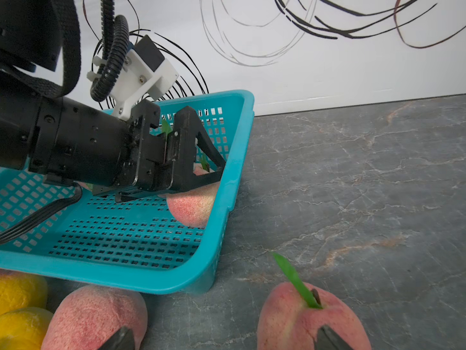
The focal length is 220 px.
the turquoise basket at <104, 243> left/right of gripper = left
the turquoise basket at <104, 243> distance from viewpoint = 307 mm
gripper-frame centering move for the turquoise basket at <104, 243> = 174 mm to the left and 111 mm down
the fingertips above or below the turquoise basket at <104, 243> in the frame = below
